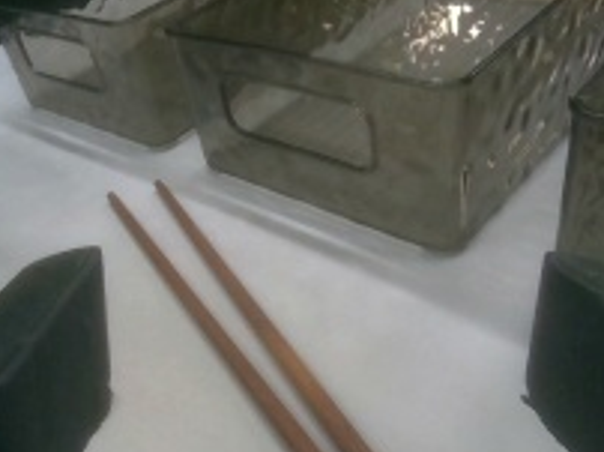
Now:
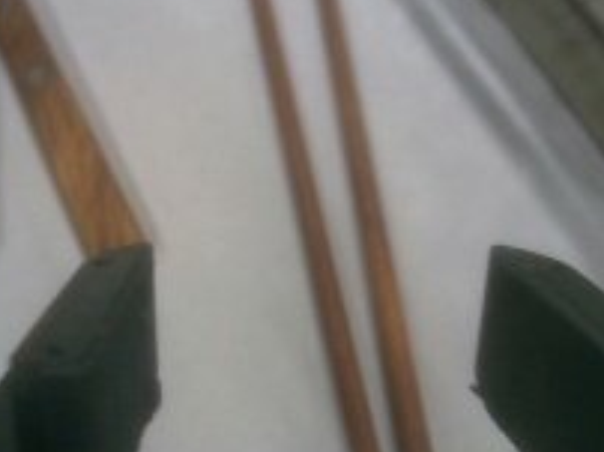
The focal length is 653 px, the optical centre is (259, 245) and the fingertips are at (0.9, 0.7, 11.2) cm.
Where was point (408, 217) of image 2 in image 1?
[288, 317]
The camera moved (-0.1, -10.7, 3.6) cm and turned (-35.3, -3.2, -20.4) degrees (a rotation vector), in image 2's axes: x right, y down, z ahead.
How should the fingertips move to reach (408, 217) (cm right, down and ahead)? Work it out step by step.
Same point in image 1: (288, 317)
Lens distortion: small
With the camera's turn undone = (288, 317) rotated by (35.3, 3.2, 20.4) degrees = (380, -93)
Parallax in y = -93 − 217 = -310 px
Pixels from centre = -93 − 245 = -338 px
Depth = (focal length × move down − pixels from centre × move ahead) ÷ parallax = (653 × (-10.7) − (-338) × 3.6) ÷ (-310) = (-6987.1 − (-1216.8)) ÷ (-310) = -5770.3 ÷ (-310) = 18.6 cm
Right of the camera = (x − centre x) × depth ÷ focal length = (408 − 259) × 18.6 ÷ 653 = 4.2 cm
Down from the camera = (y − centre y) × depth ÷ focal length = (217 − 245) × 18.6 ÷ 653 = -0.8 cm
From the fingertips = (right, down, depth) − fingertips = (4.2, -0.8, 18.6) − (0.9, 0.7, 11.2) = (3.3, -1.5, 7.4) cm
Would closing now pinch that exact spot? no
